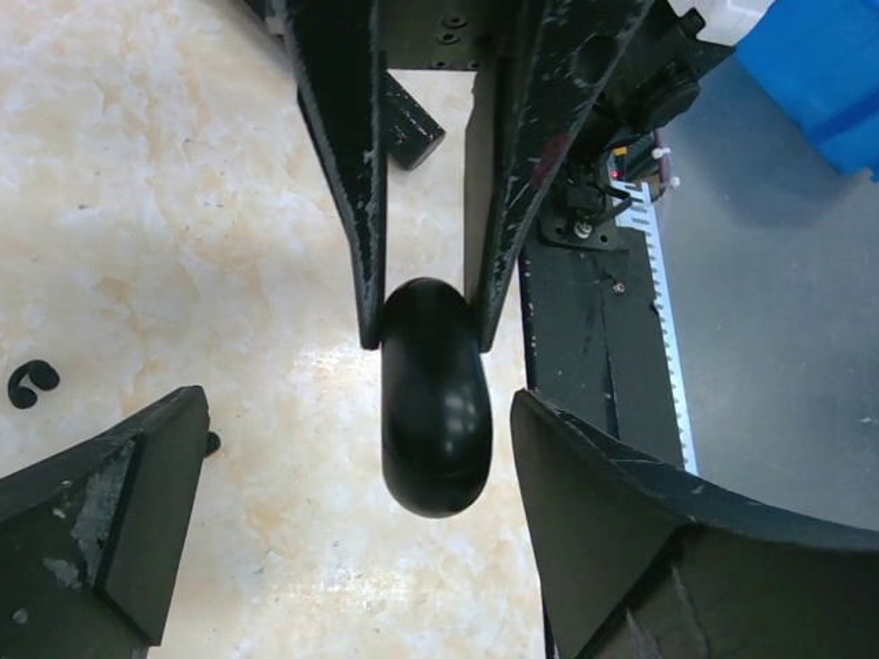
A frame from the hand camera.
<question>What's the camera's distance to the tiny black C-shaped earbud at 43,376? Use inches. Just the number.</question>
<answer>12.5</answer>
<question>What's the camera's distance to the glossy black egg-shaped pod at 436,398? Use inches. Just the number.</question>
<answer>4.9</answer>
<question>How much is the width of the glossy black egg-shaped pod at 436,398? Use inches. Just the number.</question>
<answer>0.9</answer>
